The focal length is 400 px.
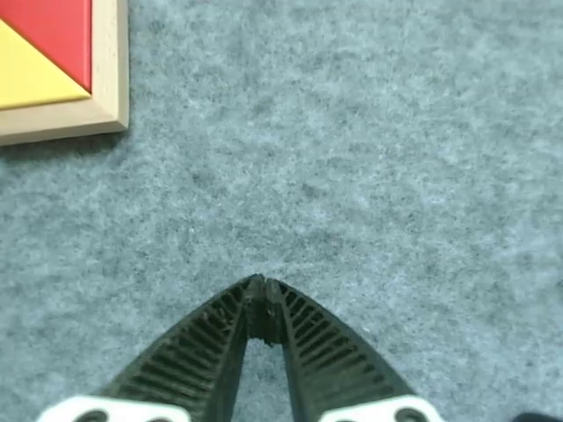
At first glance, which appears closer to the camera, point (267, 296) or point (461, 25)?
point (267, 296)

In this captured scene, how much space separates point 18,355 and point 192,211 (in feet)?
0.25

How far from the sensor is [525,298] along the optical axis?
0.434ft

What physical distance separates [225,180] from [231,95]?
3.2 centimetres

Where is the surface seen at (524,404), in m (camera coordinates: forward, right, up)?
(0.127, 0.075, -0.062)

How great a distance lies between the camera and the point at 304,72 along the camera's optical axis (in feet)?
0.48

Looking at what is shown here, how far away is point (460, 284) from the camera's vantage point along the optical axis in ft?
0.44

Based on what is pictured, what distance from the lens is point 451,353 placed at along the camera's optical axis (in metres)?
0.13

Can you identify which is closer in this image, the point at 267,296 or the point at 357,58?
the point at 267,296

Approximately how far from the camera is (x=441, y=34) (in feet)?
0.48

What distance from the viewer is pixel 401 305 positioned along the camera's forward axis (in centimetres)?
13.4

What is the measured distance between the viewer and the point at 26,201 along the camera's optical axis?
14.5 centimetres

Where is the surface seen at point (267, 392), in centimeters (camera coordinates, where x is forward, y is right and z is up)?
(13.1, -0.8, -6.0)

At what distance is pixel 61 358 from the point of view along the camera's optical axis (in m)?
0.14

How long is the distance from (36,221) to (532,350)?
17.6 cm

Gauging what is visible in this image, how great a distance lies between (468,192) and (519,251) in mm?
25

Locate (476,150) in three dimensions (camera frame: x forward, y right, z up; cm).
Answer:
(14.0, 6.5, 2.1)

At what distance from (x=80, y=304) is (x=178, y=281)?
35 millimetres

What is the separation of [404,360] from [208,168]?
9.4 centimetres

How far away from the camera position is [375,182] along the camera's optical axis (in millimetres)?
140

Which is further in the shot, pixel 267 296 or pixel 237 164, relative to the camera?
pixel 237 164
